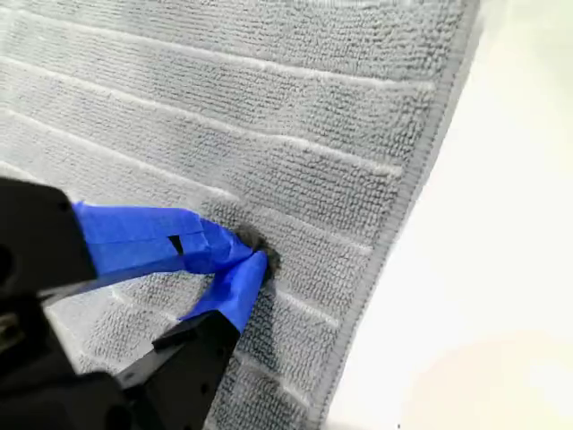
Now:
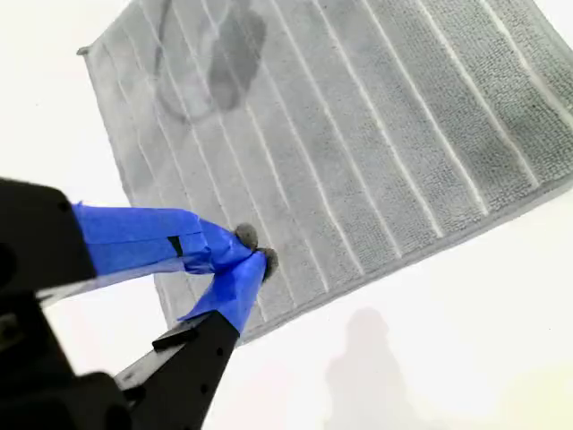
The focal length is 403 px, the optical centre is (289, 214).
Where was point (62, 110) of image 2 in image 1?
out of view
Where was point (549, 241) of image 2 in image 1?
out of view
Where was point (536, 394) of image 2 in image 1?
out of view
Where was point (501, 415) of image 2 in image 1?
out of view
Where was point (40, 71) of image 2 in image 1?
out of view
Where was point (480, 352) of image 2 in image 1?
out of view
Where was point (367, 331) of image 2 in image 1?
out of view
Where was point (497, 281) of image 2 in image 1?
out of view
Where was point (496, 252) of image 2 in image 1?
out of view
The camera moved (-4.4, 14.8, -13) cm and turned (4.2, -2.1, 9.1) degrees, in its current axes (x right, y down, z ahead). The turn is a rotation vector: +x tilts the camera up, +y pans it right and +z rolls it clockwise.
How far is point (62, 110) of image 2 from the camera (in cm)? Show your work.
Same point in image 1: out of view, so can't triangulate
Depth ≈ 37.1 cm
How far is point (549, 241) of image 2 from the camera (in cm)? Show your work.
Same point in image 1: out of view, so can't triangulate
Depth ≈ 19.5 cm
